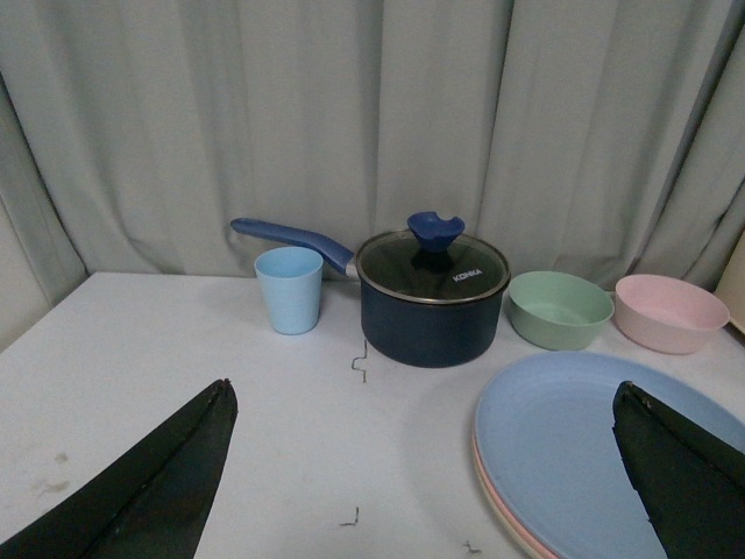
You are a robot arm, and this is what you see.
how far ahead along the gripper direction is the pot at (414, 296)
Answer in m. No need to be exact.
0.31 meters

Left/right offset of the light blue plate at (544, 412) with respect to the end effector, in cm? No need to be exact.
right by 15 centimeters

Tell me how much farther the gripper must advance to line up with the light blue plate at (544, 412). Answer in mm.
240 millimeters

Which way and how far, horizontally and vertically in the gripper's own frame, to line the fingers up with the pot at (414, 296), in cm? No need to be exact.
right by 3 centimeters; down by 17 centimeters

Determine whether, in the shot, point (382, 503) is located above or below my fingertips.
below

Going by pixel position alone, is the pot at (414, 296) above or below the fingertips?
above

